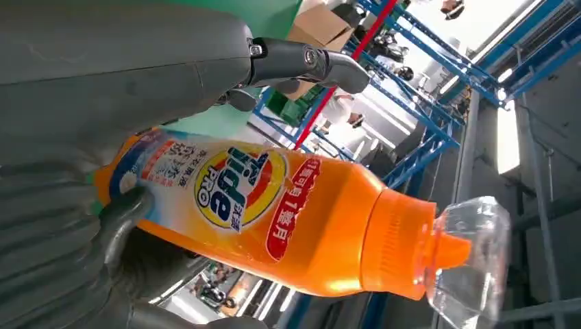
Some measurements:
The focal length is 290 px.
please estimate depth for the surface at (313,40)
(Unit: cm)
~77.1 centimeters
